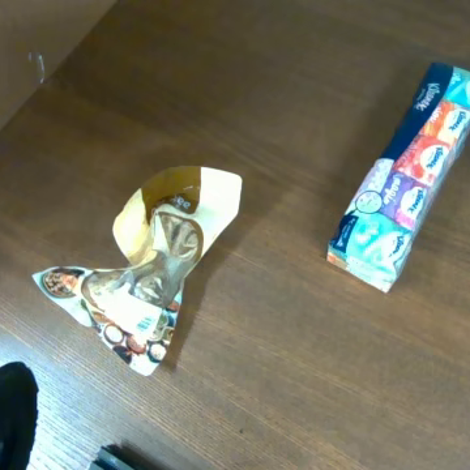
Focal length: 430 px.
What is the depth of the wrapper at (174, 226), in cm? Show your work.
True size ≈ 20.1 cm
Endpoints: (89, 327), (222, 171)
Size in the image = √((222 - 89)² + (327 - 171)²) = 205 px
Distance from the camera = focal length · true size / size in the image = 430 · 20.1 / 205 = 42.2 cm
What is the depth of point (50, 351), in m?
0.44
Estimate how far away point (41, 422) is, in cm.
41.0
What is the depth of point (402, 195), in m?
0.42
